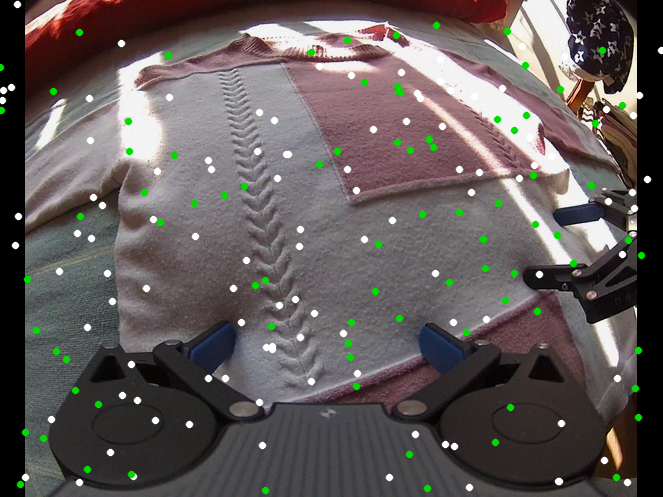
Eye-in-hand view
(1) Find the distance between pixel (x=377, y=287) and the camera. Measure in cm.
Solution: Approx. 15.3 centimeters
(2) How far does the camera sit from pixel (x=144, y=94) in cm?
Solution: Approx. 20.5 centimeters
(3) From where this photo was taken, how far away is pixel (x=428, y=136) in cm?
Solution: Approx. 20.7 centimeters
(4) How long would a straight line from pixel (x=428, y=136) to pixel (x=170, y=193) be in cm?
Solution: Approx. 19.7 centimeters
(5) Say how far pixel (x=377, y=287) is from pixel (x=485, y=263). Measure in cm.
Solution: Approx. 7.9 centimeters
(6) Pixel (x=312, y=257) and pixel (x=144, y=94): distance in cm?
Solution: Approx. 24.2 centimeters
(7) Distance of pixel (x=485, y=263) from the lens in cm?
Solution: Approx. 16.8 centimeters
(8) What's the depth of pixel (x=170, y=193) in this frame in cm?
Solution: Approx. 16.1 centimeters
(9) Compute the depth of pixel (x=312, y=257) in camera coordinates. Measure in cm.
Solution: Approx. 15.6 centimeters
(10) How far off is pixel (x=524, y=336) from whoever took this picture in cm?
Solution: Approx. 15.0 centimeters
